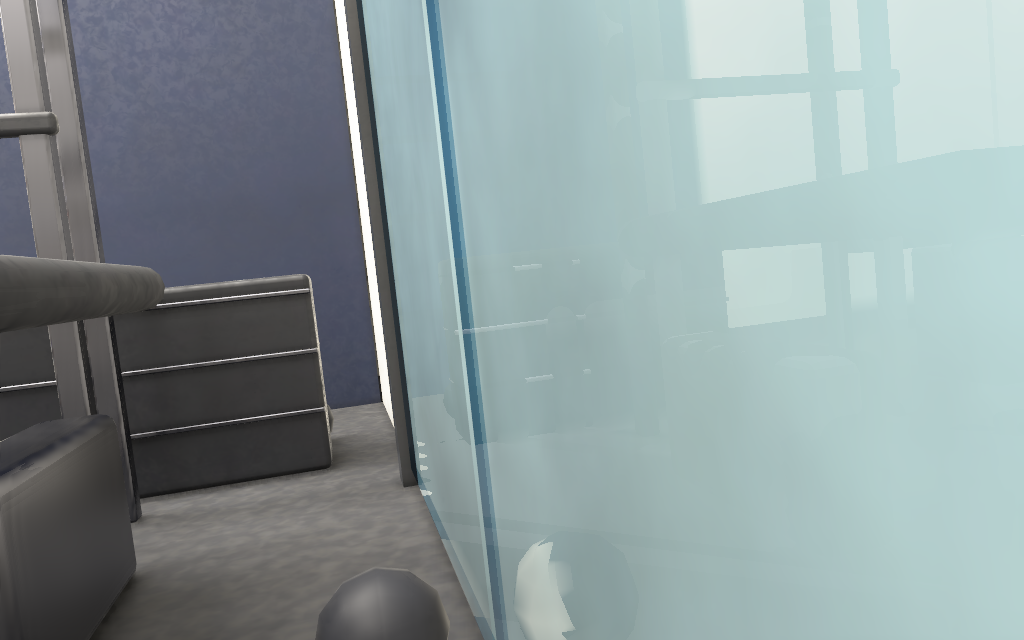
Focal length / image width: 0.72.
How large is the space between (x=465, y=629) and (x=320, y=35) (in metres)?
2.81

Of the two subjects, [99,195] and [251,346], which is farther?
[99,195]

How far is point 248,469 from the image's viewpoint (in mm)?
2214

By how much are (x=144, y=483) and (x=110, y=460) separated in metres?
0.77

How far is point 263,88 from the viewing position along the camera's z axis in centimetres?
321.0

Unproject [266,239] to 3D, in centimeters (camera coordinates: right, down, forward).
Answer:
(-106.7, -35.0, 324.3)

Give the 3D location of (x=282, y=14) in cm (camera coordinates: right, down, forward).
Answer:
(-98.8, -131.5, 321.3)

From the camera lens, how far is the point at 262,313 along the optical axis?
2.20 metres

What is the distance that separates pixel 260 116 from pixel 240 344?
1422 millimetres

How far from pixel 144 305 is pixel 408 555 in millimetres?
698

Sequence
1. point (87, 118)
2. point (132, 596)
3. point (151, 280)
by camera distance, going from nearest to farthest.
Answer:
point (151, 280) → point (132, 596) → point (87, 118)

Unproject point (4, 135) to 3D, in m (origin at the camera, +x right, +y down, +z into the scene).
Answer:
(-1.091, -0.397, 1.605)

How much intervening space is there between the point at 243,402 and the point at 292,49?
1756 mm

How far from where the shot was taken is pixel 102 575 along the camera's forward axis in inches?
52.65

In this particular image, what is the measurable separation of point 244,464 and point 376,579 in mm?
1387

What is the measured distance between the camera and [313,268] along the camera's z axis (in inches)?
129.74

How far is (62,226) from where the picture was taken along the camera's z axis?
1649 mm

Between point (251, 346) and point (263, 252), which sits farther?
point (263, 252)

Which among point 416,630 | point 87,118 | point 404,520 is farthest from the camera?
point 87,118

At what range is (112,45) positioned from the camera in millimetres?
3065

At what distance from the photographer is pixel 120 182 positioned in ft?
10.16

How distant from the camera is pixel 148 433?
213.6 cm

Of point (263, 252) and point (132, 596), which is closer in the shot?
point (132, 596)
